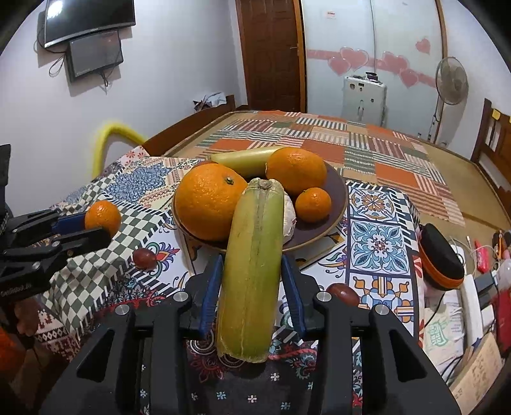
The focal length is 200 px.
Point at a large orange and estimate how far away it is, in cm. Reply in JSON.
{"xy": [206, 196], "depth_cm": 13.9}
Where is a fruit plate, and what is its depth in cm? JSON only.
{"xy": [306, 234], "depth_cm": 16.2}
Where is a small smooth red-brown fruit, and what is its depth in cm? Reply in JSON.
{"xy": [345, 293], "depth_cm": 12.2}
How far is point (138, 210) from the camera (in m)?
0.250
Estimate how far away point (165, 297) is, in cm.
14.8
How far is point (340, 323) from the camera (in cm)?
6.0
